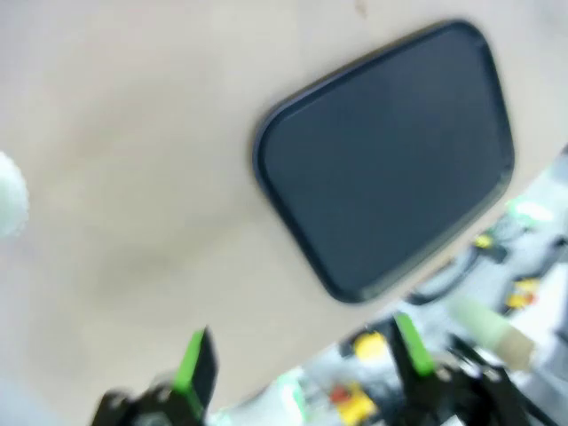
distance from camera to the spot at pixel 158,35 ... 9.1 in
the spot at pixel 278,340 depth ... 14.9 in
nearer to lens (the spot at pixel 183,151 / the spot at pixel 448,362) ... The spot at pixel 448,362
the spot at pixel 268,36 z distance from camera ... 10.1 in
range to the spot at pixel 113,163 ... 10.1 in
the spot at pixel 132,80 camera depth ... 9.4 in
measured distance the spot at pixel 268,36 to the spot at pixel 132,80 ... 4.9 in
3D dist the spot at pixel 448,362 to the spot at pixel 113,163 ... 11.1 in
